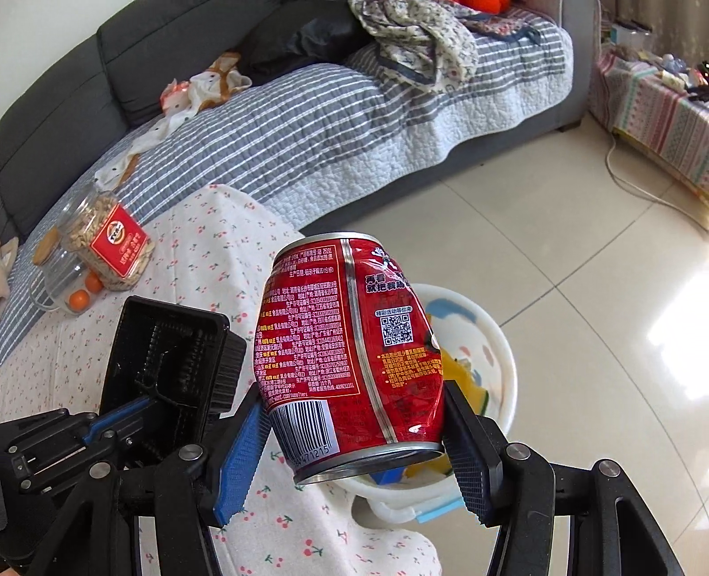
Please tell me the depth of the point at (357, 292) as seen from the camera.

106 mm

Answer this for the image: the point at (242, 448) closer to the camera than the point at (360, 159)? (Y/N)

Y

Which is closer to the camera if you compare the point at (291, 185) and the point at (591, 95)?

the point at (291, 185)

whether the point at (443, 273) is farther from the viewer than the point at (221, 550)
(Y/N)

Y

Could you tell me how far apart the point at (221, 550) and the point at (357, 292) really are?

250 mm

